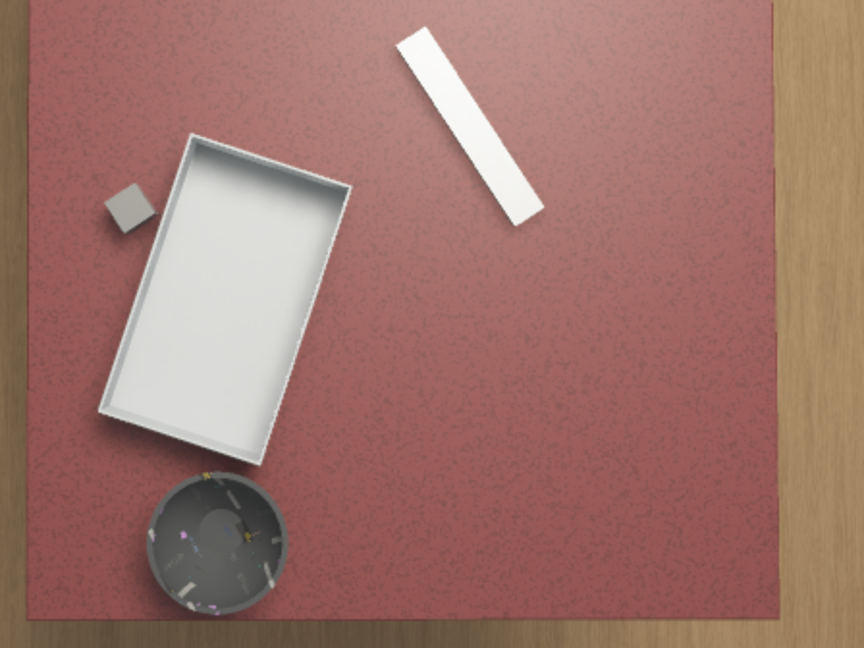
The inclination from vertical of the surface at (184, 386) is 90°.
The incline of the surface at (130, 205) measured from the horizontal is 0°.
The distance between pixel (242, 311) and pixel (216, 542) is 7.5 in.
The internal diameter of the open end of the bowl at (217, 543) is 4.0 in.
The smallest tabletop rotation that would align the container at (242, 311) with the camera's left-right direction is 72°.
